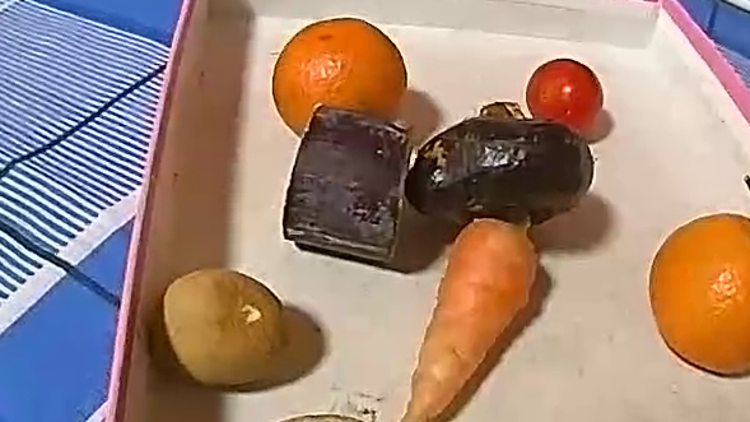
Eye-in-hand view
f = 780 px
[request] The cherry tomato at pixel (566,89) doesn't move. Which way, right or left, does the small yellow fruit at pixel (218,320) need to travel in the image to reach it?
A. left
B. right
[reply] B.
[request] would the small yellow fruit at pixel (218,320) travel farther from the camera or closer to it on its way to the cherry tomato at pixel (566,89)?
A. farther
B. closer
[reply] A.
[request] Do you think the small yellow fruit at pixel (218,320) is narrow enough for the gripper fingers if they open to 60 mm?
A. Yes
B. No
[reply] A.
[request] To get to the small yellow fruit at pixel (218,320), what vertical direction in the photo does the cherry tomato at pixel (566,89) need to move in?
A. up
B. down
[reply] B.
